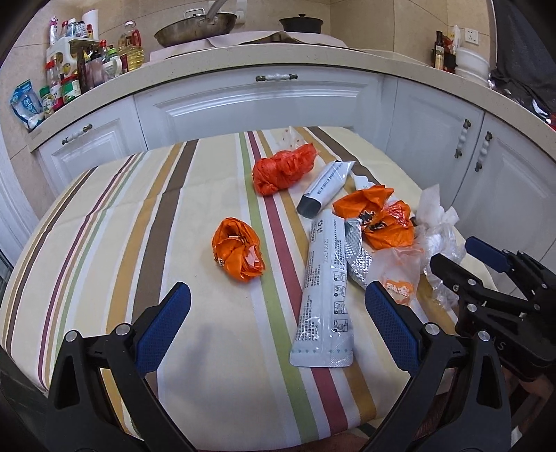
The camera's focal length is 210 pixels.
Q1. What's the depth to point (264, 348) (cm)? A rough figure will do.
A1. 14 cm

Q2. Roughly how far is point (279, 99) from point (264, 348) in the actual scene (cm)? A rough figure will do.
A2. 62 cm

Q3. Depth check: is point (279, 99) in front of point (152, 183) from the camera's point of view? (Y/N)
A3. N

